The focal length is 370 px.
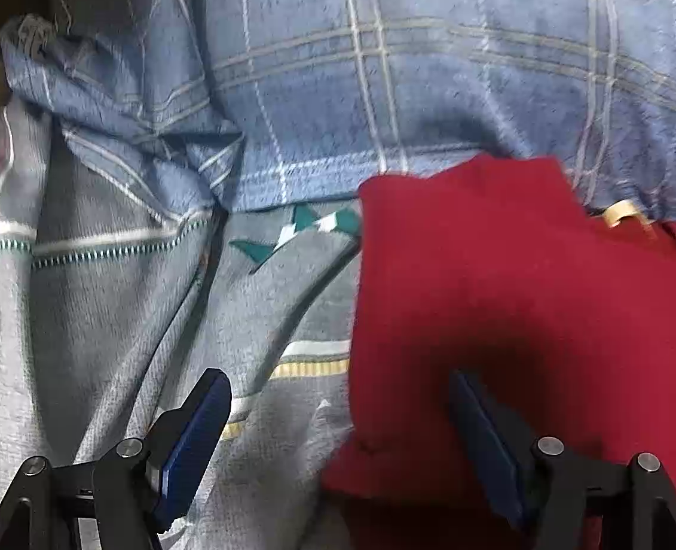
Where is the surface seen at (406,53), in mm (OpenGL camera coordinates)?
(42, 134, -193)

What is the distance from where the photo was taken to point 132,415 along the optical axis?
0.150 m

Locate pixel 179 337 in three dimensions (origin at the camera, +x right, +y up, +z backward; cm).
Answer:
(-8.6, -3.4, -18.7)

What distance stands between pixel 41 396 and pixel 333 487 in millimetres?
146

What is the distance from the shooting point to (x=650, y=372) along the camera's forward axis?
3.91 inches

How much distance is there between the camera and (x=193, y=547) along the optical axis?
112 millimetres

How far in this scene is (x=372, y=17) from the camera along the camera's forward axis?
186 millimetres

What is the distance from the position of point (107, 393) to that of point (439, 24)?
0.273 meters

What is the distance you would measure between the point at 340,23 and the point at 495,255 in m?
0.169

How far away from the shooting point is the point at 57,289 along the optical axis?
0.163 meters

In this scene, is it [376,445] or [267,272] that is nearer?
[376,445]

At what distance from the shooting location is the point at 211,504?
126mm

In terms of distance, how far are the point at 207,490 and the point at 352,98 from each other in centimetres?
23.2

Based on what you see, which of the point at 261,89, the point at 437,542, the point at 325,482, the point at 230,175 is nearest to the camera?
the point at 437,542

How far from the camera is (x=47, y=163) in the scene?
0.564 ft

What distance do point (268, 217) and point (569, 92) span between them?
227 millimetres

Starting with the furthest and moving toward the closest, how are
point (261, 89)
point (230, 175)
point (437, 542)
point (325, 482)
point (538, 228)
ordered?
1. point (230, 175)
2. point (261, 89)
3. point (538, 228)
4. point (325, 482)
5. point (437, 542)

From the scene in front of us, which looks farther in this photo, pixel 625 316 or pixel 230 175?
pixel 230 175

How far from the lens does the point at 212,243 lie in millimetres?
237

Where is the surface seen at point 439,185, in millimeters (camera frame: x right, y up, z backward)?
(49, 43, -172)

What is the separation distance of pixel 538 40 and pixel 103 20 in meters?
0.314

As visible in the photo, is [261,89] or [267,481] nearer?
[267,481]

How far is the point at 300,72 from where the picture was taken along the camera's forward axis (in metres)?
0.215
